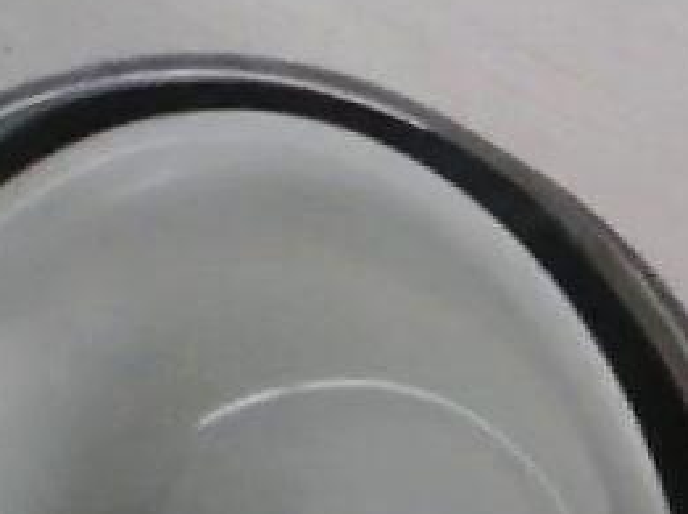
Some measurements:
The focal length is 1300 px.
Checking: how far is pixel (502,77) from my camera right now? About 0.230 metres.
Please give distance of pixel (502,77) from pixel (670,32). About 0.031 metres.
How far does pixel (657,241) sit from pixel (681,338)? About 0.017 metres.
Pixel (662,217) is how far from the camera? About 0.214 metres.
